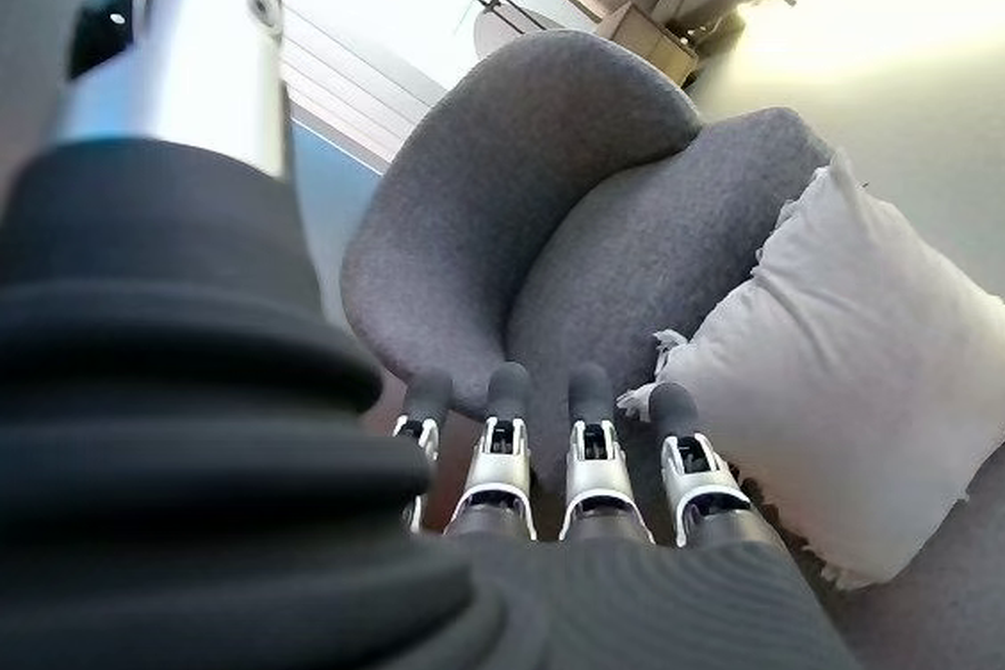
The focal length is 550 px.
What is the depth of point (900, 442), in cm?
60.1
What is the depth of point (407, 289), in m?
1.092
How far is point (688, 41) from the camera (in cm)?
211.1
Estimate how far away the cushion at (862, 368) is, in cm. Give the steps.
Physical size ~ 33.5 cm
Edges: (763, 490), (949, 263)
Apparent size = sqrt((949 - 763)**2 + (490 - 263)**2) = 293 px
Distance from the camera = focal length * physical size / apparent size = 550 * 33.5 / 293 = 62.9 cm
